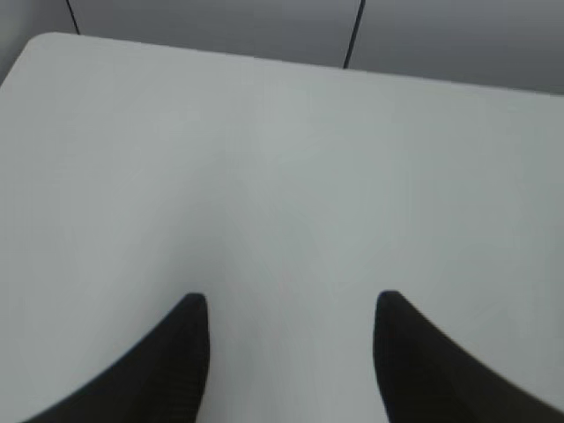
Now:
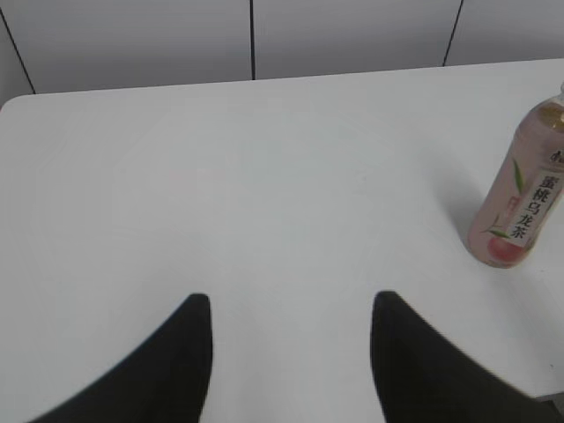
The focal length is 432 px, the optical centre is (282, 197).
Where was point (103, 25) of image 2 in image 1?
out of view
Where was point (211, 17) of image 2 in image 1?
out of view
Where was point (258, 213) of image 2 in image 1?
[312, 305]
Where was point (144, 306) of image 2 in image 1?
out of view
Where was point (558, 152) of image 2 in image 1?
out of view
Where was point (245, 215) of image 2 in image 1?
[294, 304]
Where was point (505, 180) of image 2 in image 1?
out of view
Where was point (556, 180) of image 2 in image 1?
out of view
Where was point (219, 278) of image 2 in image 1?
[241, 411]
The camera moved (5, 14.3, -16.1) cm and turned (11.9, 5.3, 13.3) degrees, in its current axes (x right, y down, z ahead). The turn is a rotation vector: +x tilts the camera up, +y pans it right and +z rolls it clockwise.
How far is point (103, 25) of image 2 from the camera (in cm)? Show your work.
Same point in image 1: out of view, so can't triangulate
Estimated depth ≈ 69.0 cm
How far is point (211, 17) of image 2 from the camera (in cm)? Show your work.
Same point in image 1: out of view, so can't triangulate
Estimated depth ≈ 70.7 cm
